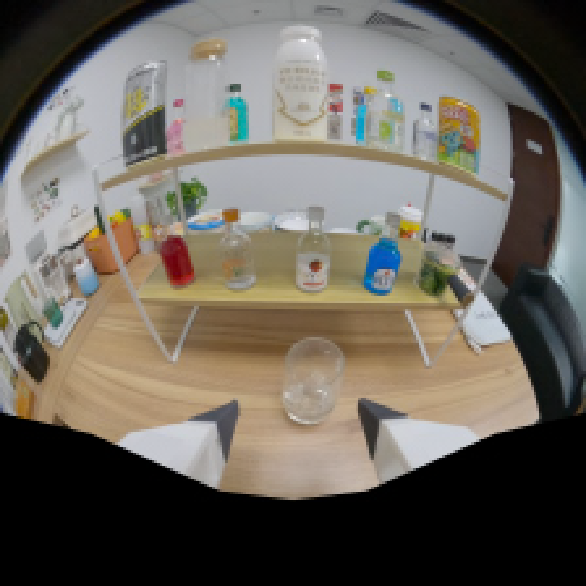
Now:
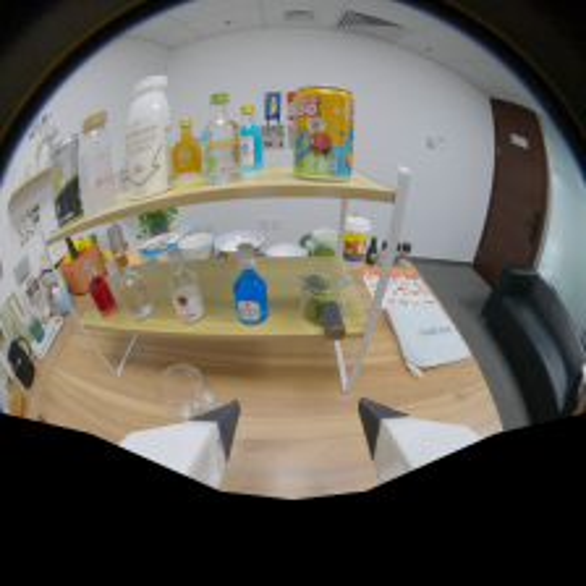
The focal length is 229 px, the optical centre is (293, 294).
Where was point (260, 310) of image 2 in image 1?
[393, 279]
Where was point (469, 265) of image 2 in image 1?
[486, 262]
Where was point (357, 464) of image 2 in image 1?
hidden
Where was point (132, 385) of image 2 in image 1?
[196, 373]
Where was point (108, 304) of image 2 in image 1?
[184, 273]
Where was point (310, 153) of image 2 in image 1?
[461, 149]
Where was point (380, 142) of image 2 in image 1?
[407, 137]
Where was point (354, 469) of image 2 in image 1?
hidden
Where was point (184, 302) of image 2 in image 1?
[318, 267]
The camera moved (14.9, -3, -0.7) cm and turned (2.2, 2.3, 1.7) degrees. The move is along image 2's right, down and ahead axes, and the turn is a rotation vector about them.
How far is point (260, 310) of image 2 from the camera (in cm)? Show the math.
In image 1: (393, 279)
Lens distortion: too large to triangulate
Depth by eye ≈ 26.9 cm
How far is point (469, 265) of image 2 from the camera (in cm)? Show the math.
In image 1: (486, 262)
Lens distortion: too large to triangulate
Depth by eye ≈ 230.3 cm
